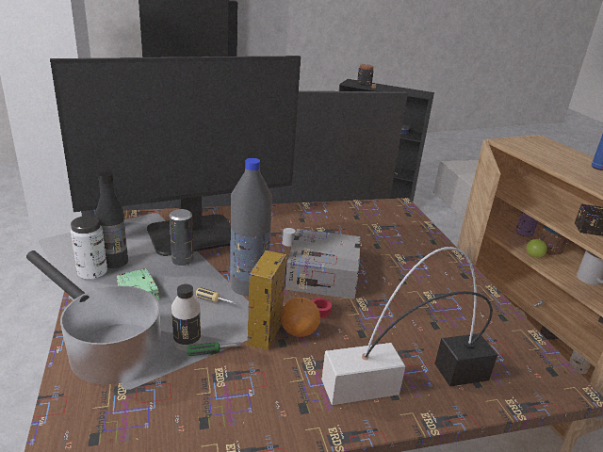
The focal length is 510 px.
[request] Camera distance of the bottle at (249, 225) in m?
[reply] 1.08 m
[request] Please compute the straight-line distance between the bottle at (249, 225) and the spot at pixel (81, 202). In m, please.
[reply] 0.43 m
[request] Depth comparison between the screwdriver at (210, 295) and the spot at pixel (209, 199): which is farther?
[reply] The spot at pixel (209, 199)
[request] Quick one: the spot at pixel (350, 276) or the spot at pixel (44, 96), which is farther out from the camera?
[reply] The spot at pixel (44, 96)
